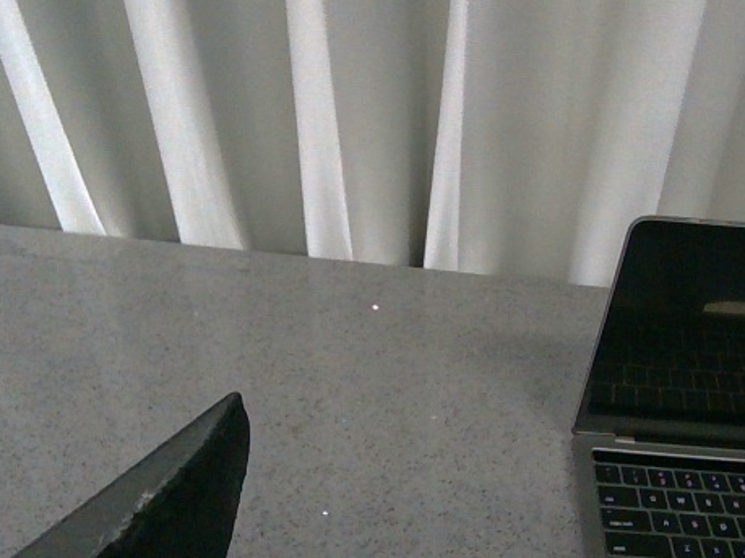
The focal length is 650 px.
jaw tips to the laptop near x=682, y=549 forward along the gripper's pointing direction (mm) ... 183
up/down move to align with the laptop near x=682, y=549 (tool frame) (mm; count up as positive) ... -270
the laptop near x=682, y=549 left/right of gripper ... right
